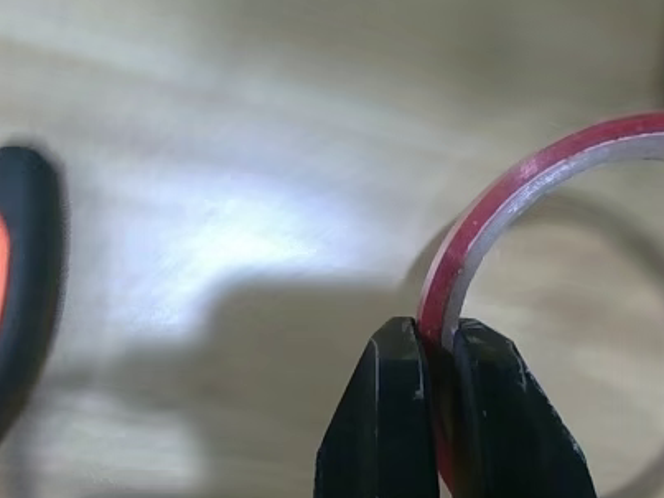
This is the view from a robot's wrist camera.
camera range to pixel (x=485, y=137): 171 millimeters
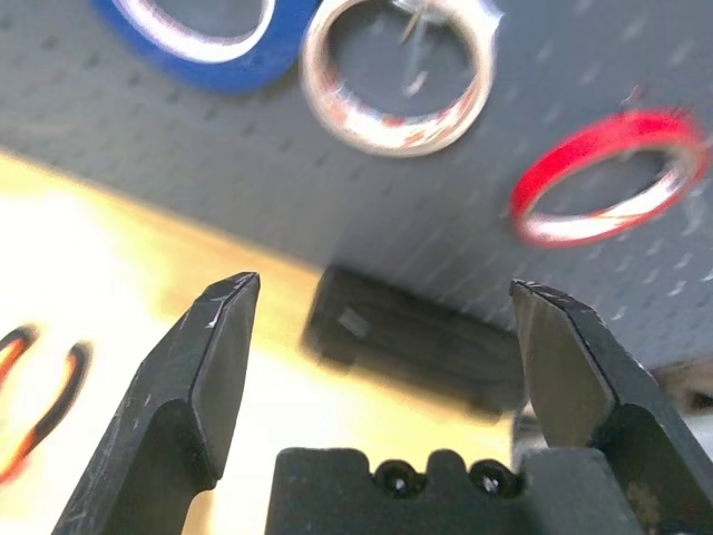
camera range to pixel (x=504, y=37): 200 millimeters
